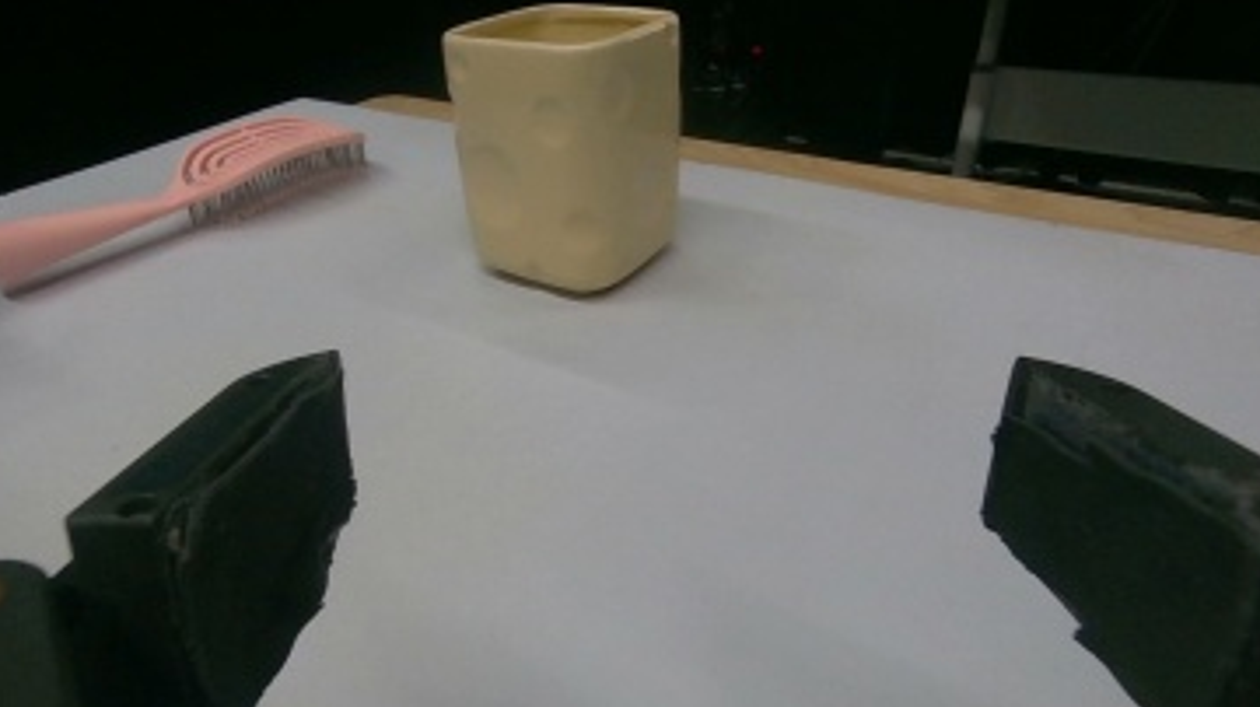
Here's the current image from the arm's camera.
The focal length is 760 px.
How broad is the cup? Answer: 101 millimeters
At what distance from the camera does the brush appear? Answer: 413 millimeters
i need the depth for the cup Answer: 302 millimeters
How far is the cup near (568,145) to the brush near (148,208)? Answer: 257 millimeters
